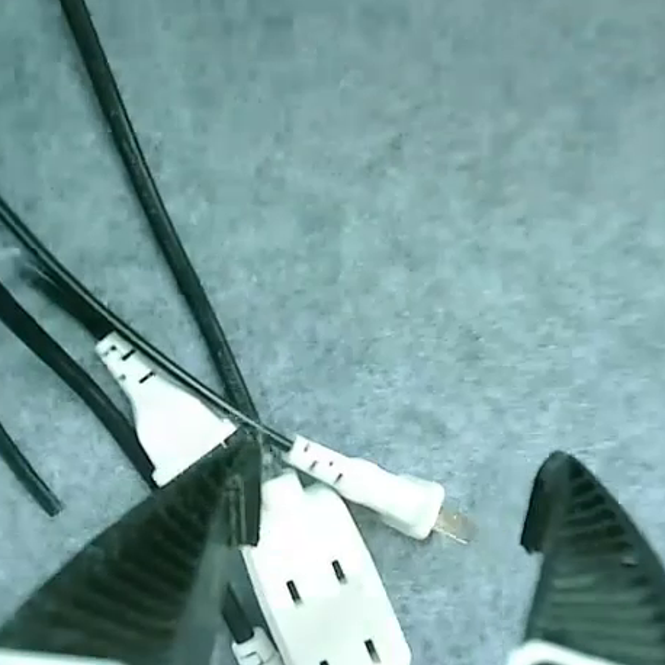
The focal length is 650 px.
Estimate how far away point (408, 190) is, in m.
0.181
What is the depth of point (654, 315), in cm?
19.6
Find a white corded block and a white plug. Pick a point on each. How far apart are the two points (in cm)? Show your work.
White corded block: at (327, 609), depth ≈ 16.8 cm
White plug: at (407, 501), depth ≈ 17.3 cm
Gap across the image ≈ 3.4 cm
Depth gap = 17.3 − 16.8 = 0.5 cm
Distance = √(gap across the image² + depth gap²) = √(3.4² + 0.5²) = 3.4 cm
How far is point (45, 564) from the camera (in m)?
0.172
